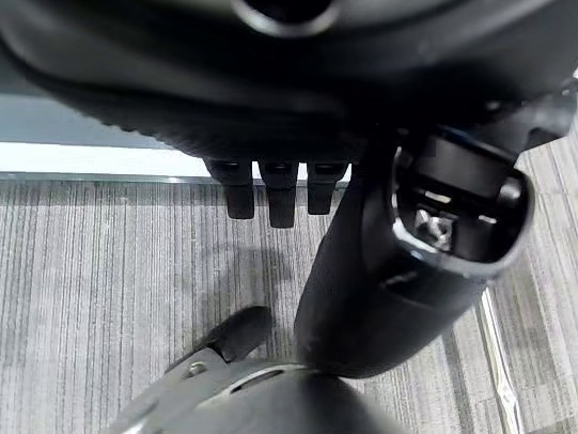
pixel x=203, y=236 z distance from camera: 599 mm.
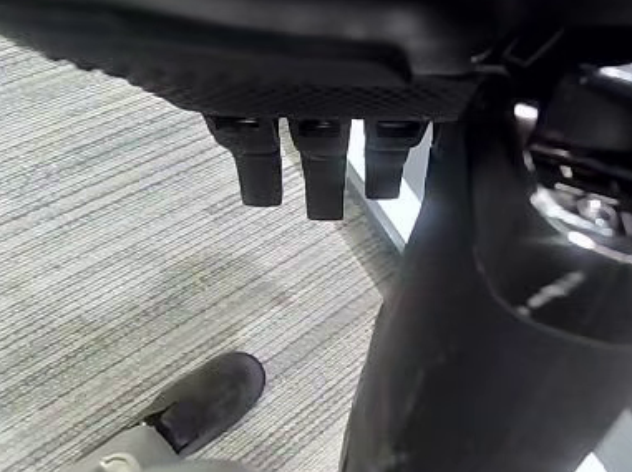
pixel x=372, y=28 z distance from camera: 57 mm.
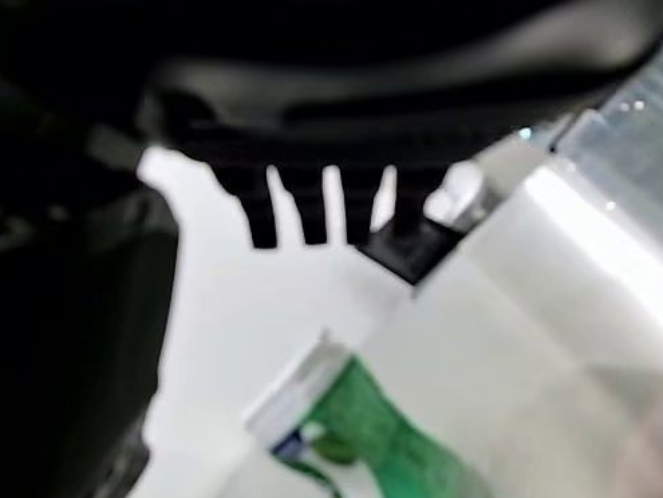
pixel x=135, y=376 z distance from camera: 70 mm.
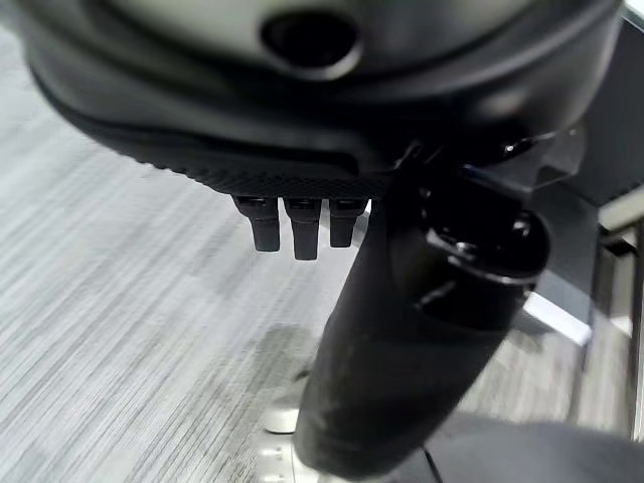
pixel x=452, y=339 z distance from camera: 66 mm.
